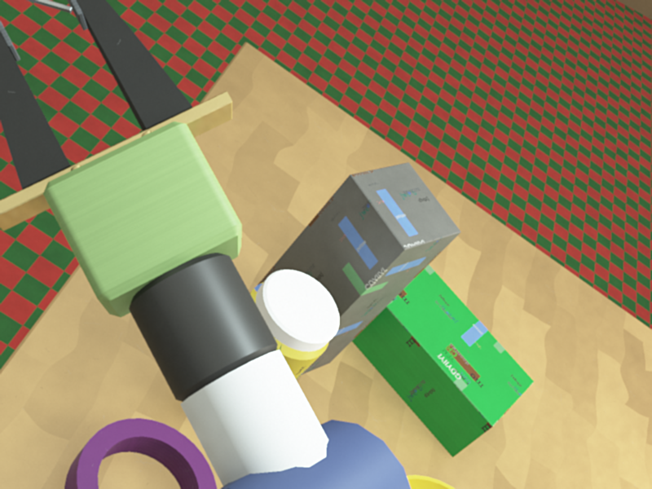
> Is the box at (x=369, y=246) nearer to the camera than point (x=201, y=347), or the other way round?
Point (x=201, y=347) sits closer.
> Is point (x=46, y=288) nearer to the camera than point (x=416, y=314), or the other way round?
Point (x=416, y=314) sits closer.
> Is point (x=523, y=398) nearer to the camera than point (x=41, y=389), or the other way round?
Point (x=41, y=389) sits closer.
> Is point (x=636, y=291) nearer to the camera than point (x=45, y=242), or the other way round?
Point (x=45, y=242) sits closer.
